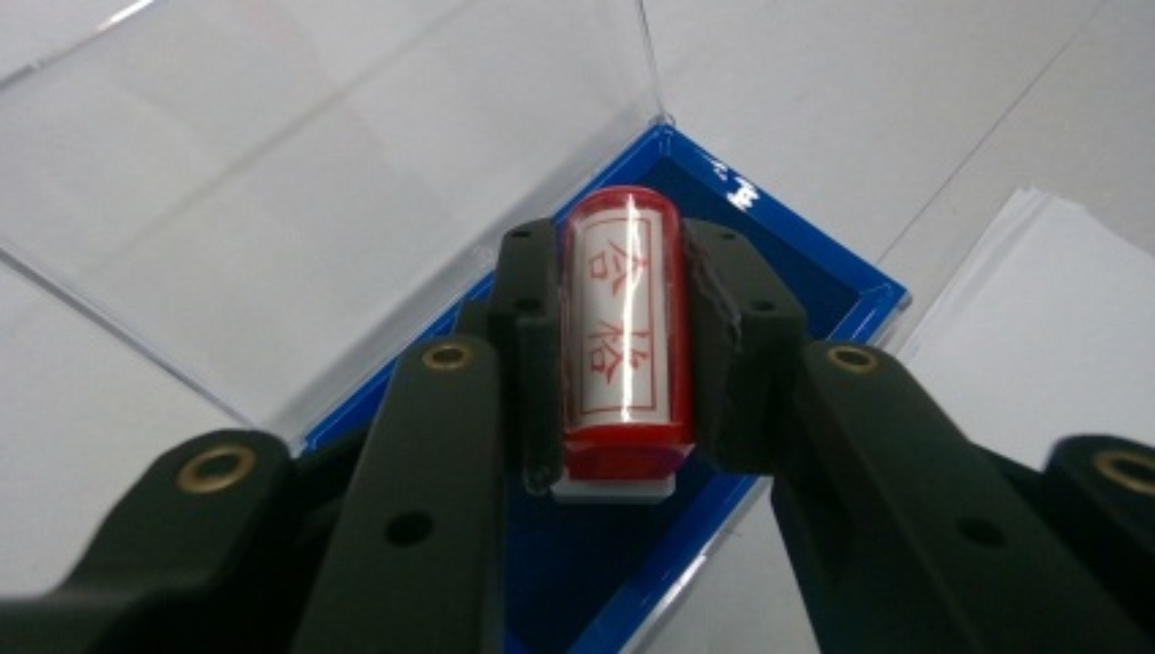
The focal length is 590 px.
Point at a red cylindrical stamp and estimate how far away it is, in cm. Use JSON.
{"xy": [622, 284], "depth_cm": 10.2}
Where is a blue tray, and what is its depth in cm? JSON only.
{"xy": [600, 559], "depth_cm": 12.8}
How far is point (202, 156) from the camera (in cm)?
19.1
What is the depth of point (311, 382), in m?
0.160
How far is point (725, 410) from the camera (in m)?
0.087
